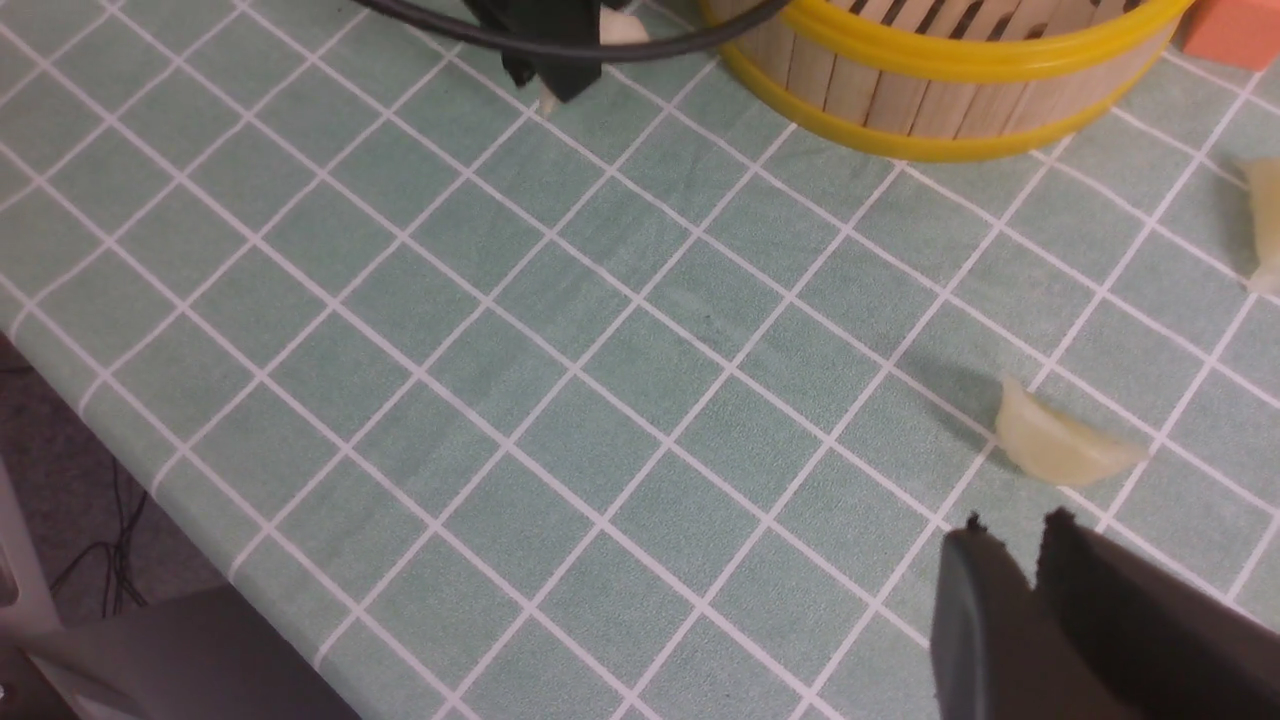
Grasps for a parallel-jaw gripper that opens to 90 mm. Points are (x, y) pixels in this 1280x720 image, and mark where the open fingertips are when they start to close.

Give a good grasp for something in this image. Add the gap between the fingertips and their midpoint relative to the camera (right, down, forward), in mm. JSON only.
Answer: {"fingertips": [[1047, 512], [1069, 394]], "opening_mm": 47, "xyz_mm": [149, 28, 340]}

